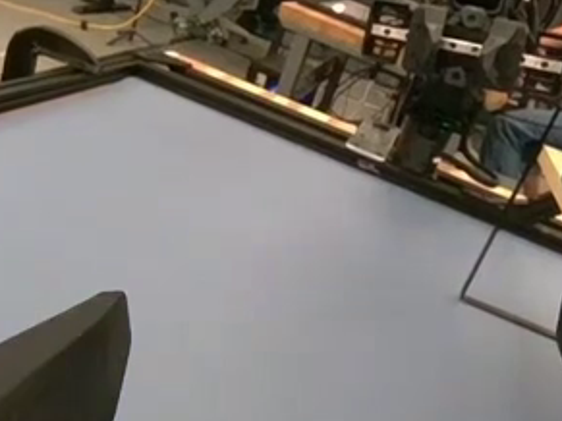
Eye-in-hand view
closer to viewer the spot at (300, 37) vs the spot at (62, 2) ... The spot at (300, 37)
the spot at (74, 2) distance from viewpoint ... 15 ft
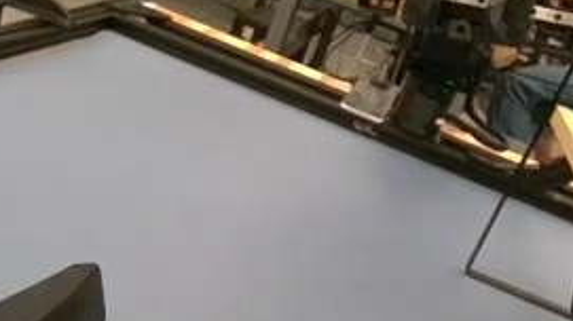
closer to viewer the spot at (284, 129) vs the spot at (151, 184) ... The spot at (151, 184)
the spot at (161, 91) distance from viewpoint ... 2 ft
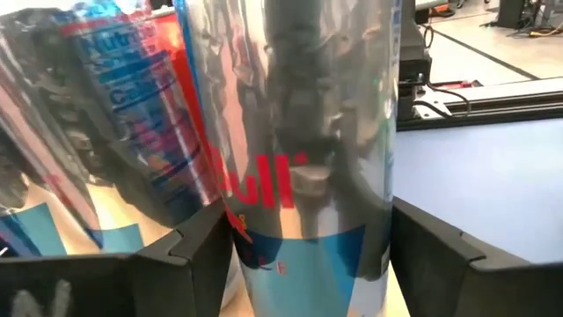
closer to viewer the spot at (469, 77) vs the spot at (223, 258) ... The spot at (223, 258)
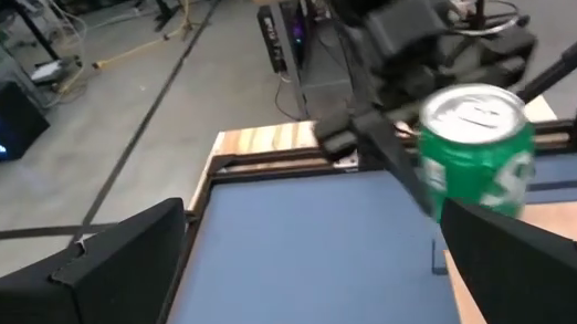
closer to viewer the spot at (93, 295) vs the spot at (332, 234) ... The spot at (93, 295)
